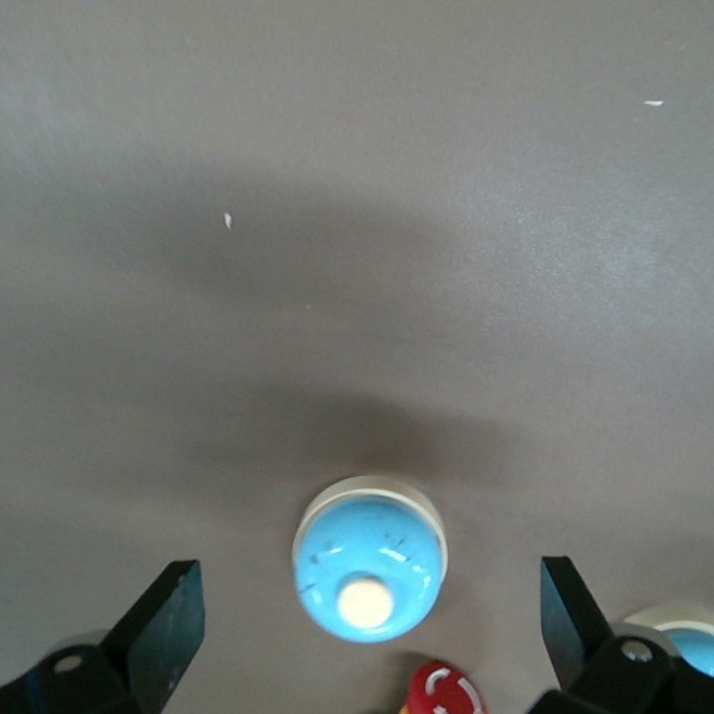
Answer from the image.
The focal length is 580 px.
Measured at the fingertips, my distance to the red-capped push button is 11.7 cm.
